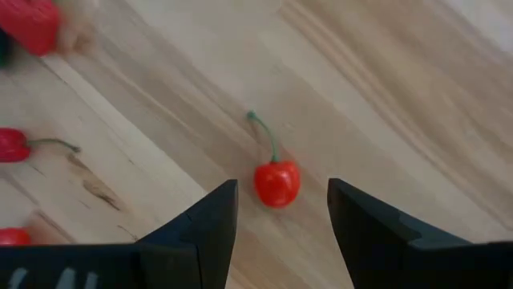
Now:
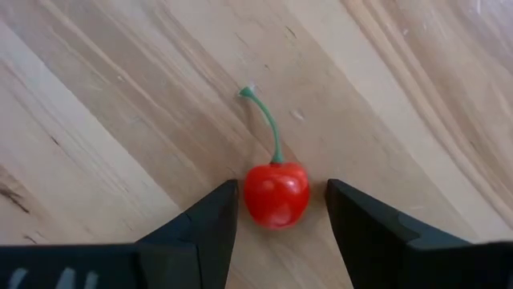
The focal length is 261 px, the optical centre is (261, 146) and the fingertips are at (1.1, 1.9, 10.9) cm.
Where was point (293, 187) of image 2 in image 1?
[287, 178]
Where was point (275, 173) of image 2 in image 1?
[274, 169]
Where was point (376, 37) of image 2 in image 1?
[340, 64]
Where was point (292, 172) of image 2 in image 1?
[286, 167]
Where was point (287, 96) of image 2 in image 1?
[280, 114]
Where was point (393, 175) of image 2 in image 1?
[369, 164]
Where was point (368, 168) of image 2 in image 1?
[348, 161]
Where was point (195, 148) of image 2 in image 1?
[220, 157]
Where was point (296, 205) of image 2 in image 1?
[291, 190]
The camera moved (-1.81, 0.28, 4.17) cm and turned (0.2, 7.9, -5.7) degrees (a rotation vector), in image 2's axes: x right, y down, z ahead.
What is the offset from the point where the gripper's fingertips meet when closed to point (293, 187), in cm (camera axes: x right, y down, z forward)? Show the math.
Same point in image 1: (287, 178)
Lens distortion: small
Corrected for the turn = (287, 178) rotated by (-0.2, -7.9, 5.7) degrees = (248, 179)
Parallax in x = 248 - 293 = -45 px
Pixels from centre = 248 - 261 = -13 px
Depth = (focal length × move right - pixels from centre × move ahead) / parallax = (261 × (-1.81) - (-13) × 4.17) / (-45) = (-472.41 - (-54.21)) / (-45) = -418.2 / (-45) = 9.3 cm
Right of the camera = (x - centre x) × depth / focal length = (293 - 261) × 9.3 / 261 = 1.1 cm
Down from the camera = (y - centre y) × depth / focal length = (187 - 146) × 9.3 / 261 = 1.5 cm
From the fingertips = (right, down, depth) - fingertips = (1.1, 1.5, 9.3) - (1.1, 1.9, 10.9) = (0.0, -0.4, -1.6) cm
Between the fingers? yes
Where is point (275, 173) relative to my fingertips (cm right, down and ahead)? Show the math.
Same point in image 1: (274, 169)
Lens distortion: small
Corrected for the turn = (274, 169) rotated by (-0.2, -7.9, 5.7) degrees = (236, 169)
Parallax in x = 236 - 275 = -39 px
Pixels from centre = 236 - 261 = -25 px
Depth = (focal length × move right - pixels from centre × move ahead) / parallax = (261 × (-1.81) - (-25) × 4.17) / (-39) = (-472.41 - (-104.25)) / (-39) = -368.16 / (-39) = 9.4 cm
Right of the camera = (x - centre x) × depth / focal length = (275 - 261) × 9.4 / 261 = 0.5 cm
Down from the camera = (y - centre y) × depth / focal length = (173 - 146) × 9.4 / 261 = 1.0 cm
From the fingertips = (right, down, depth) - fingertips = (0.5, 1.0, 9.4) - (1.1, 1.9, 10.9) = (-0.6, -0.9, -1.5) cm
Between the fingers? maybe
